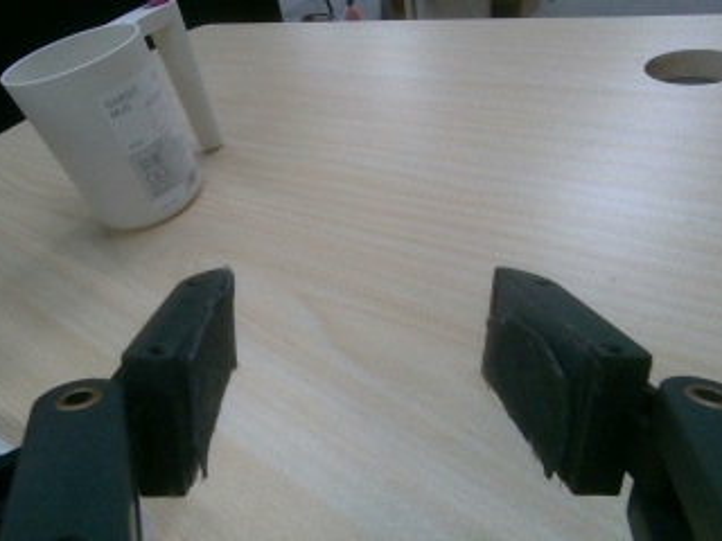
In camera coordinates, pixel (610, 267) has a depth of 205 mm.
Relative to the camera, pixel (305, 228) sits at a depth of 258 mm.
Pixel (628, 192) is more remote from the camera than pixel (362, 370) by 49 mm.
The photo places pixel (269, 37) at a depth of 513 mm.
